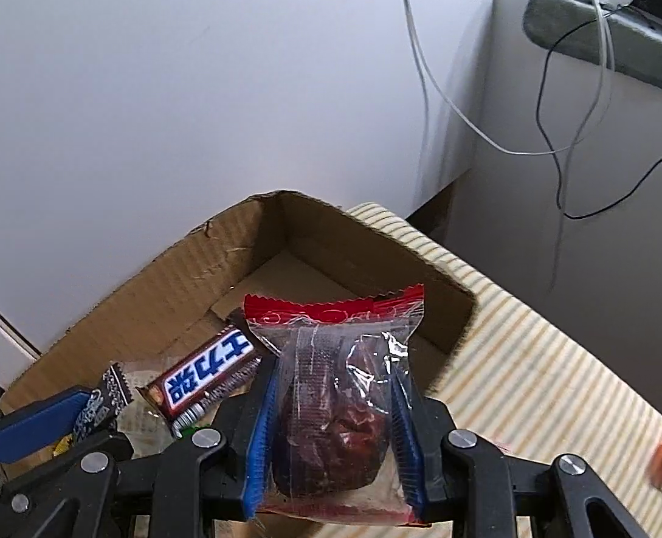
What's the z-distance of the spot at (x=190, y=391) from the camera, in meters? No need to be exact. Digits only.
0.16
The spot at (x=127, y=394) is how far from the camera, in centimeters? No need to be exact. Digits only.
16
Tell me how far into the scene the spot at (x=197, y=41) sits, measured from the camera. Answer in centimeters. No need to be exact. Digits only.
19
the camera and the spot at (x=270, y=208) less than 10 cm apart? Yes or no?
no
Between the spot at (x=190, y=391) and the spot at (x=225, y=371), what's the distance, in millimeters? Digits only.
20
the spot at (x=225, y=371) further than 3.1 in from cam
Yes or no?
yes
